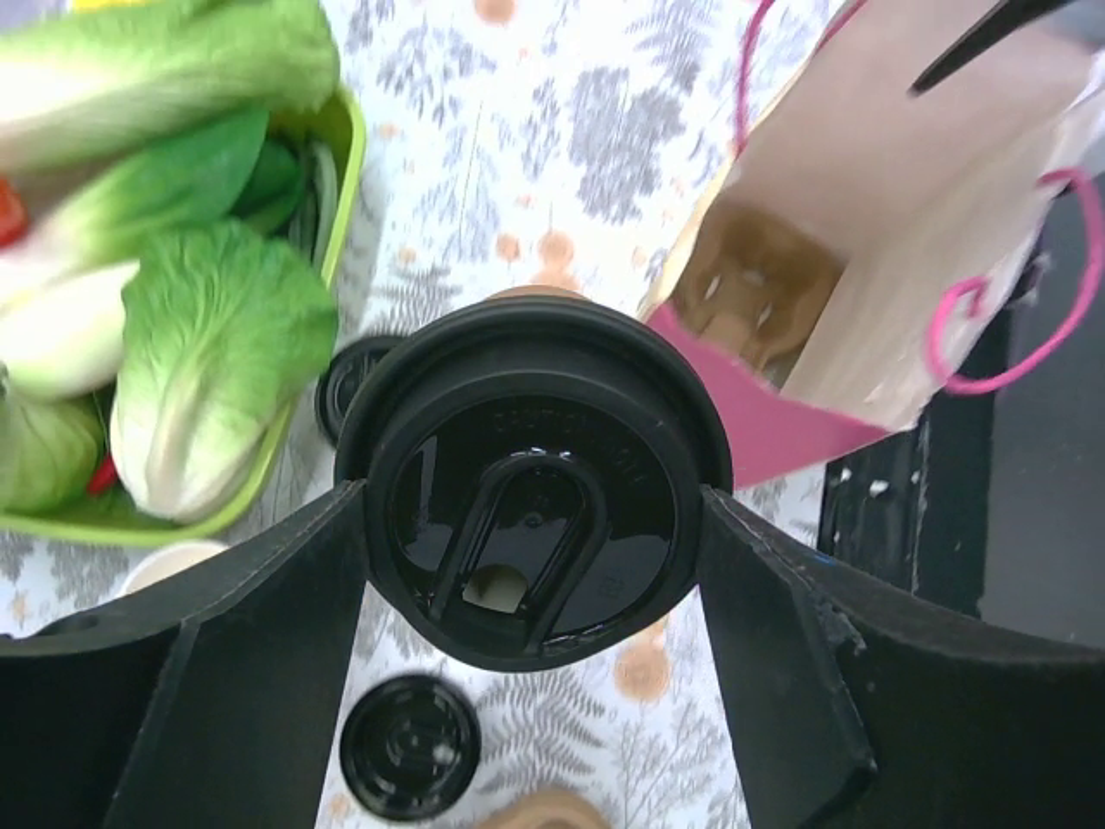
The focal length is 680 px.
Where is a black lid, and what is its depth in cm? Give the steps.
Position in the image: (536, 441)
Edges: (367, 536), (717, 418)
Size in pixels = √((717 - 367)² + (536 - 418)²) = 369 px
Actual size ≈ 7.6 cm
Depth = focal length · actual size / size in pixels = 680 · 7.6 / 369 = 14.0 cm
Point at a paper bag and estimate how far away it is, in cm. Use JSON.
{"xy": [869, 197], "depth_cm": 44.3}
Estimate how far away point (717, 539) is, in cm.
12.9
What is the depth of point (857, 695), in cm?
7.3
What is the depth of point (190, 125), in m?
0.427
